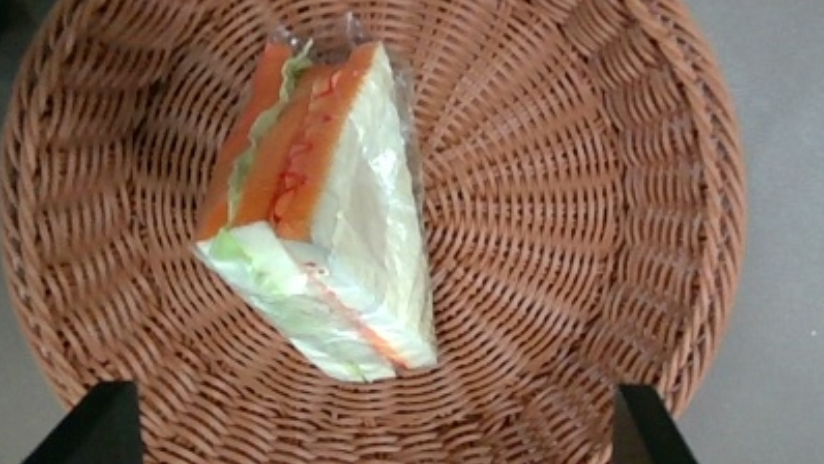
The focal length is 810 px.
Right now, the basket at pixel (582, 150) is 0.202 m from the gripper tips.
